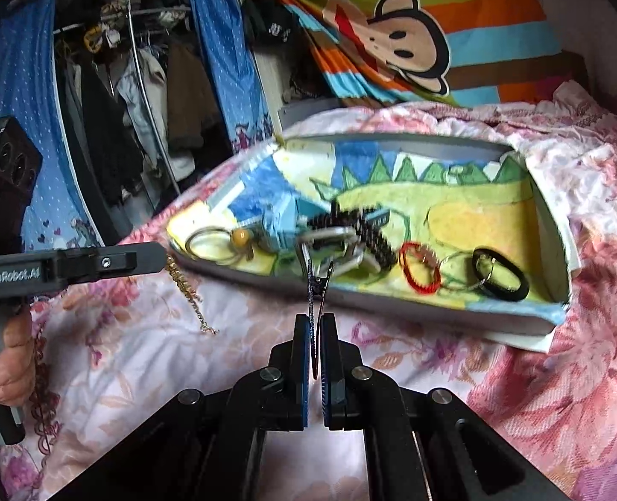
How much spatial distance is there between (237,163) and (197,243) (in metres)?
0.30

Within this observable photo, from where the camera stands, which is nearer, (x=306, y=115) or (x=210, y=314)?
(x=210, y=314)

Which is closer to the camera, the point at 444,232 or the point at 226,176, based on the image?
the point at 444,232

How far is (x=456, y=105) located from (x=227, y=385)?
1.51m

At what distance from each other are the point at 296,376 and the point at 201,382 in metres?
0.11

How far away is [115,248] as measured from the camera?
0.384 feet

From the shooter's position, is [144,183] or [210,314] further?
[144,183]

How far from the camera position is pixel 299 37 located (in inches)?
40.95

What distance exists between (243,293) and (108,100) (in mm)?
939

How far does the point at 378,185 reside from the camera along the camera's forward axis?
0.28 metres

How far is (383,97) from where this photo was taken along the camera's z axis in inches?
42.61

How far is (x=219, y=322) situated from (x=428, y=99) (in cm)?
140.1

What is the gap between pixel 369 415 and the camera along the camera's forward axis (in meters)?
0.06

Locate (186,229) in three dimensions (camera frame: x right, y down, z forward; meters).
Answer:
(-0.133, -0.023, 0.265)

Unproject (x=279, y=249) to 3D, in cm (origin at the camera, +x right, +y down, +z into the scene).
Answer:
(-2.6, -0.1, 23.0)

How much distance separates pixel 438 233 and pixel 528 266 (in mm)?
87

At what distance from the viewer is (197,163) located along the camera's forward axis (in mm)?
1080

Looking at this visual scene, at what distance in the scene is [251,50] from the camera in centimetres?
103.5

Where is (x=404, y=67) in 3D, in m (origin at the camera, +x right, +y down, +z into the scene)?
(0.513, -0.982, 1.080)

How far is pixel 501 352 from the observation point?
128 mm

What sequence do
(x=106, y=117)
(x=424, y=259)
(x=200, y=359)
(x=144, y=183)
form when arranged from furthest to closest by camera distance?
(x=144, y=183), (x=106, y=117), (x=424, y=259), (x=200, y=359)

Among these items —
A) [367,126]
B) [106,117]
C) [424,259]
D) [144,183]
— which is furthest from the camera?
[144,183]

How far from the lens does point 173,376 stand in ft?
0.52
